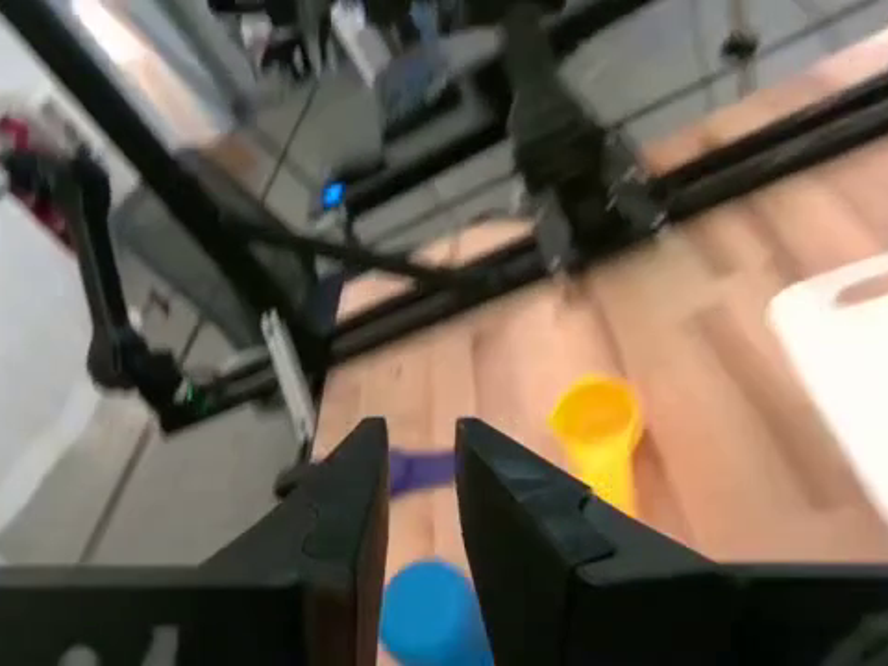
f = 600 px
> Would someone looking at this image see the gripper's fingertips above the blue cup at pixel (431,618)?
Yes.
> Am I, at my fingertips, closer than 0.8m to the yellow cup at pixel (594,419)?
Yes.
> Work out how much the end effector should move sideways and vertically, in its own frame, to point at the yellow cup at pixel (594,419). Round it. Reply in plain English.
Move 0.16m to the right and 0.16m down.
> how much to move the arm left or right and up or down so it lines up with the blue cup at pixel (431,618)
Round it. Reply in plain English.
Just 0.03m to the right and 0.24m down.
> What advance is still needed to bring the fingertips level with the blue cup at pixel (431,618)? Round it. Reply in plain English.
Approximately 0.19m.
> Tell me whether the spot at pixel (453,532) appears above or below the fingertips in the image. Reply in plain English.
The spot at pixel (453,532) appears below the fingertips in the image.
